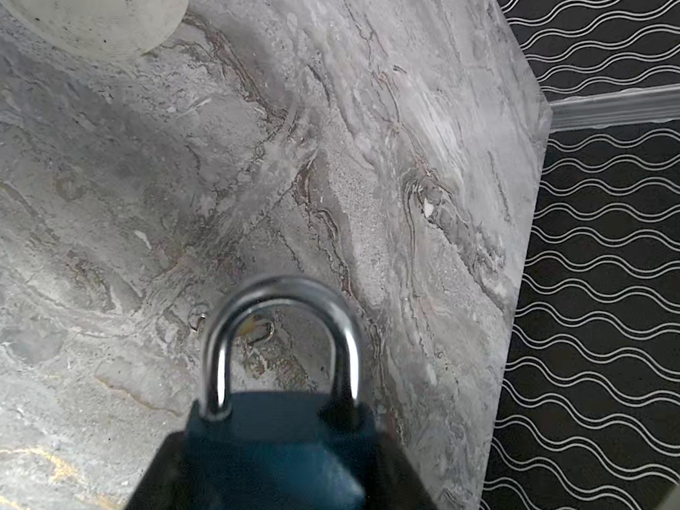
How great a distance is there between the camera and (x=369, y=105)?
407 millimetres

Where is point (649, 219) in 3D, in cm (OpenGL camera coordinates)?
(44.3, 5.4, -69.6)

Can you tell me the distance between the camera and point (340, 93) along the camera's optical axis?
0.374 meters

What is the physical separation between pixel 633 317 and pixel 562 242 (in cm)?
14.1

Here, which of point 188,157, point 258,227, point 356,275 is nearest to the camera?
point 188,157

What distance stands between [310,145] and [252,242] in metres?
0.093

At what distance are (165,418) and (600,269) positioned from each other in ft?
2.169

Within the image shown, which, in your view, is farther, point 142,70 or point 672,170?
point 672,170

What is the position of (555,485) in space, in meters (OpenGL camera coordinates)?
(0.277, -0.279, -0.653)

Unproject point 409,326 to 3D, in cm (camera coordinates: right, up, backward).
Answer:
(7.0, -6.8, -48.9)

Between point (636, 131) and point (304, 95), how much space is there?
64.9 centimetres

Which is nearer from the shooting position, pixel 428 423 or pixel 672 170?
pixel 428 423

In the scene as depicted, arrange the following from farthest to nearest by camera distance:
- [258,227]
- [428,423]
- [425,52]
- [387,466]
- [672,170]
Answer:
[672,170]
[428,423]
[425,52]
[258,227]
[387,466]

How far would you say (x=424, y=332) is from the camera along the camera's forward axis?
512 millimetres

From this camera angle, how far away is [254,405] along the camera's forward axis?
9.0 centimetres

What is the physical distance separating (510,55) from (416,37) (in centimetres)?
24.9

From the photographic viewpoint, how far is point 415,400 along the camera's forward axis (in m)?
0.508

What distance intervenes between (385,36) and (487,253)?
0.320 m

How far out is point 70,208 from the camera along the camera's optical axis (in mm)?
219

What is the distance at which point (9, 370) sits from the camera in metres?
0.208

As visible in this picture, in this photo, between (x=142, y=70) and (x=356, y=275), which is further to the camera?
(x=356, y=275)

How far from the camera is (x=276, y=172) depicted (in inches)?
12.92

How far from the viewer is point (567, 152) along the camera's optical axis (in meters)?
0.805
